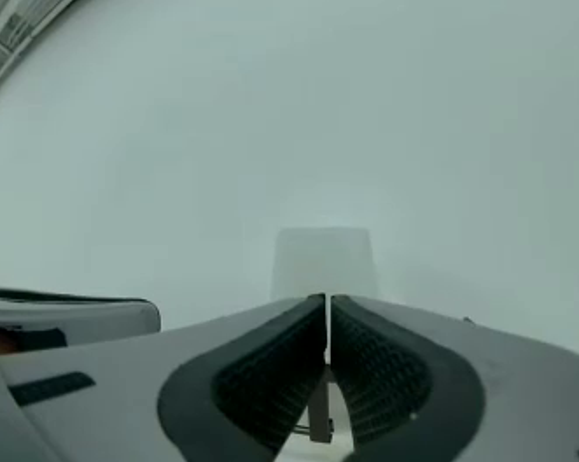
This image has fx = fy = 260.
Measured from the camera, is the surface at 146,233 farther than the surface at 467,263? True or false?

True.

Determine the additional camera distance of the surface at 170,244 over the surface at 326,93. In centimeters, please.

7.8

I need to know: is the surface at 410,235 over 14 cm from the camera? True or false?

True.

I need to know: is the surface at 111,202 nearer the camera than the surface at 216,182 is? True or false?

False.

